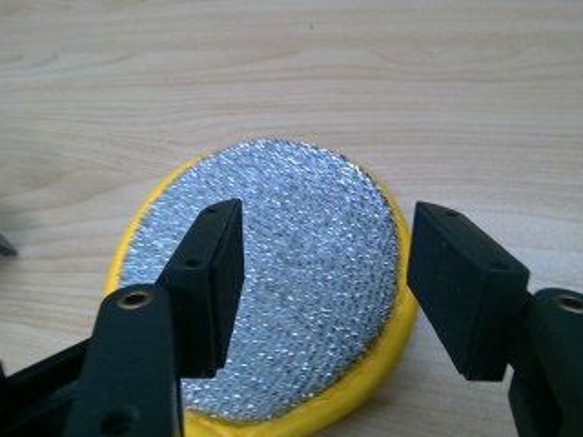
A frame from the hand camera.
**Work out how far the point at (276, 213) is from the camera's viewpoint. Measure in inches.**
5.9 inches

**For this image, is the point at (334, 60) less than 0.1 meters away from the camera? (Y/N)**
N

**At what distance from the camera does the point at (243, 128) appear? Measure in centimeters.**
21.2 centimeters

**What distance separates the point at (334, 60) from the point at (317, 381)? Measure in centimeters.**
17.6 centimeters

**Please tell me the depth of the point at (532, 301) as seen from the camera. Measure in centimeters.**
6.9 centimeters

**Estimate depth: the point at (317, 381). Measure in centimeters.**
11.8 centimeters

